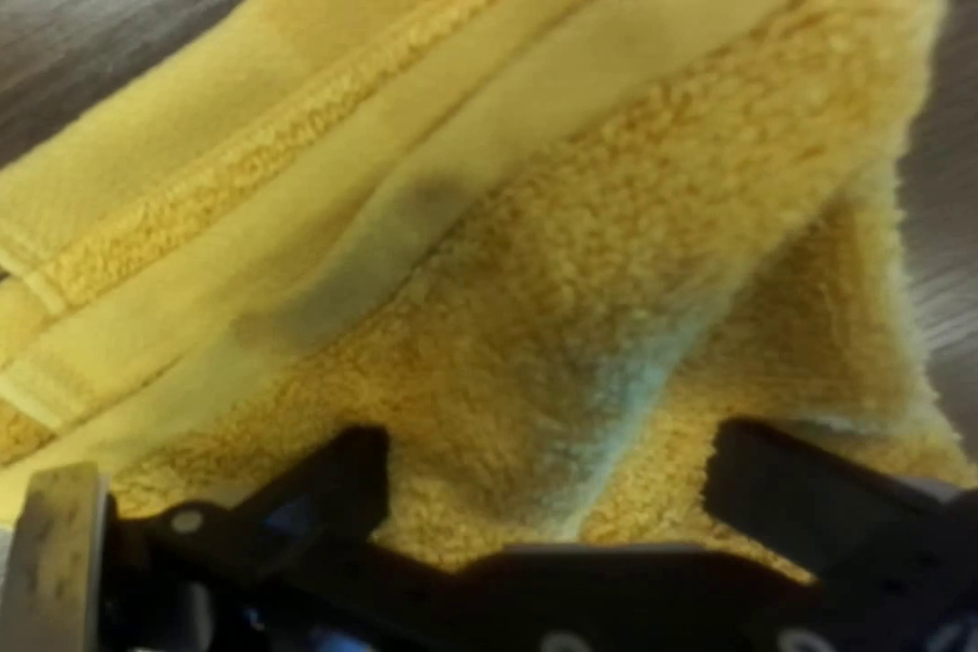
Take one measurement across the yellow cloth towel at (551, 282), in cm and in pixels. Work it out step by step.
Actual size ≈ 16.7 cm
Edge pixels: (4, 282), (902, 282)
Size in pixels = 902 - 4 = 898 px
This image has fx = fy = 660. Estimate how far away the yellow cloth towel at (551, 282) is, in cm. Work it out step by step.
Depth = focal length × actual size / size in pixels = 660 × 16.7 / 898 = 12.3 cm
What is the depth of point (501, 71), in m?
0.114
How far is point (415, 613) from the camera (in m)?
0.083
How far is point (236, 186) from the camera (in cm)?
11.9
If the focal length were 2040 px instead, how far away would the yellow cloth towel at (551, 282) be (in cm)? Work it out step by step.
Depth = focal length × actual size / size in pixels = 2040 × 16.7 / 898 = 37.9 cm
